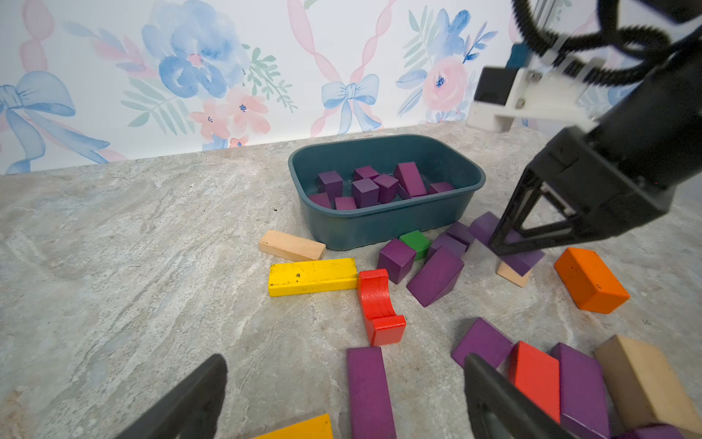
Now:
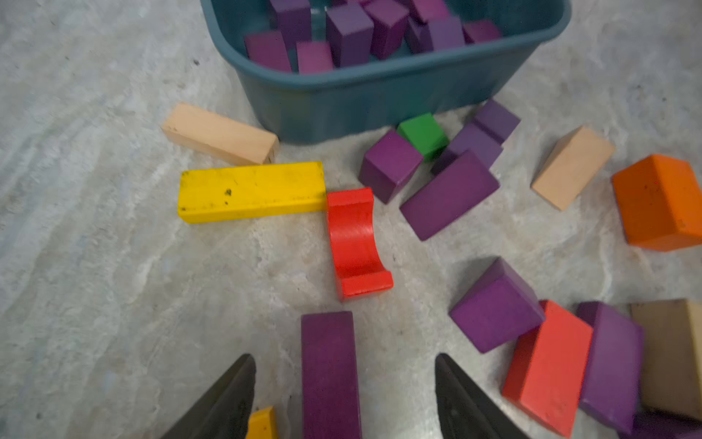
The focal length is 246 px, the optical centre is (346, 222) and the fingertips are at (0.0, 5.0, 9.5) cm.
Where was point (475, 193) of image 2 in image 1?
[453, 270]
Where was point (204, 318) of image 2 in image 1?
[279, 356]
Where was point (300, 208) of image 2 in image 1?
[341, 284]
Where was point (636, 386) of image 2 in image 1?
[611, 409]
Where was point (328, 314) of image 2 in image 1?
[364, 348]
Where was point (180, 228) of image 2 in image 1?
[264, 299]
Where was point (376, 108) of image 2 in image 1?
[384, 228]
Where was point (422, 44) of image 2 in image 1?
[407, 195]
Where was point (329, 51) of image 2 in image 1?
[353, 201]
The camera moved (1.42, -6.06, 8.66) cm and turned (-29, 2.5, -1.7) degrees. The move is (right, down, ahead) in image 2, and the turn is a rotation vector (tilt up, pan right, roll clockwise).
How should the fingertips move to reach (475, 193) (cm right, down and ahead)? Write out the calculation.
Match in image 1: (453, 270)
Lens distortion: small, but non-square pixels can throw off triangulation
Depth by eye: about 14.9 cm
Right of the camera = (x - centre x) * depth / focal length = (475 - 346) * 14.9 / 246 = 7.8 cm
Down from the camera = (y - centre y) * depth / focal length = (193 - 222) * 14.9 / 246 = -1.8 cm
Offset = (right, down, depth) - fingertips = (7.8, -1.8, 14.9) - (0.0, 5.0, 9.5) = (7.8, -6.8, 5.4) cm
Between the fingers? no
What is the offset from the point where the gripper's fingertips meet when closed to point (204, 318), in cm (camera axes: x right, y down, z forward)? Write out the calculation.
Match in image 1: (279, 356)
Lens distortion: small
With the camera's turn undone = (279, 356) rotated by (29, -2.5, 1.7) degrees = (274, 219)
Parallax in y = 219 - 318 = -99 px
Pixels from centre = 219 - 222 = -3 px
Depth = (focal length * move down - pixels from centre * move ahead) / parallax = (246 * (-6.06) - (-3) * 8.66) / (-99) = (-1490.76 - (-25.98)) / (-99) = -1464.78 / (-99) = 14.8 cm
Right of the camera: about -8.5 cm
Down from the camera: about 5.3 cm
Offset = (right, down, depth) - fingertips = (-8.5, 5.3, 14.8) - (0.0, 5.0, 9.5) = (-8.5, 0.3, 5.3) cm
Between the fingers? no
